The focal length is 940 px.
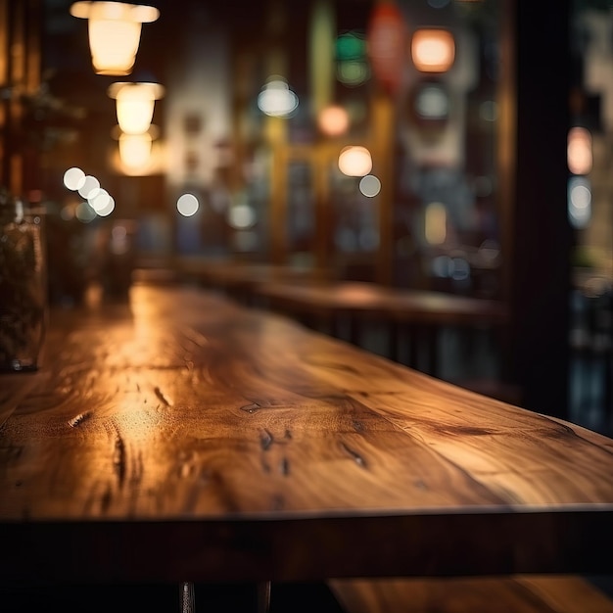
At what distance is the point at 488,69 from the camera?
12.9 meters

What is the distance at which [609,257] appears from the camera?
1385 cm

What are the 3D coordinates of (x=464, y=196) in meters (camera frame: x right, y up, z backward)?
(3.02, 2.11, -18.02)

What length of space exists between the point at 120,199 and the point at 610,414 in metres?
9.97

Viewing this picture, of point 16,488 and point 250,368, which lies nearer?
point 16,488

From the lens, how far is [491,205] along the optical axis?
15430mm

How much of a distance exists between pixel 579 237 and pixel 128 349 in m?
13.4

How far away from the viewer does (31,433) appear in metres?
1.15

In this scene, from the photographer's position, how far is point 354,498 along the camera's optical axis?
0.83 metres

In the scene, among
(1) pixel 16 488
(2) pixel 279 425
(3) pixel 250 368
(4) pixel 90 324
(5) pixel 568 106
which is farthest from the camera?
(5) pixel 568 106

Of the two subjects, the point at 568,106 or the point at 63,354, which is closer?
the point at 63,354

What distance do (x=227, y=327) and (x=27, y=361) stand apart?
3.60 feet

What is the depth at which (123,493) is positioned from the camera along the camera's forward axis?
2.78 ft

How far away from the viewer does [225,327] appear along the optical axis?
2871mm

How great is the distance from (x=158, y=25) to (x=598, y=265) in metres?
5.87

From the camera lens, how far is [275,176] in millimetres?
11445

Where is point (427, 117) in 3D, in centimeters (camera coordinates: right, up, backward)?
(206, 321, -1606)

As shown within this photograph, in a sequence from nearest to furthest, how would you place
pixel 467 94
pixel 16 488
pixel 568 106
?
pixel 16 488 < pixel 568 106 < pixel 467 94

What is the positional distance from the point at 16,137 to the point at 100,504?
113 inches

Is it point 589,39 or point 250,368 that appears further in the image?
point 589,39

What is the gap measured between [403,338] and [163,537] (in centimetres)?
781

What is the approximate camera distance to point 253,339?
8.06 ft

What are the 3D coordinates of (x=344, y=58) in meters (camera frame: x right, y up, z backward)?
(0.49, 3.21, -12.19)
